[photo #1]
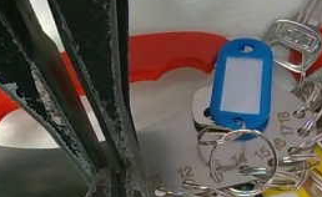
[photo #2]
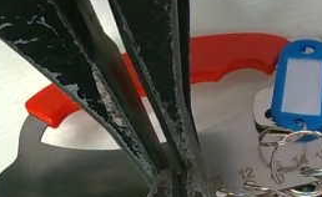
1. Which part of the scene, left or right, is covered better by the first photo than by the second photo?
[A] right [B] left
[A]
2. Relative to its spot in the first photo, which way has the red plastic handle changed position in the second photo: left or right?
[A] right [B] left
[A]
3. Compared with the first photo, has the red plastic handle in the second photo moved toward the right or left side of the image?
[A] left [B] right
[B]
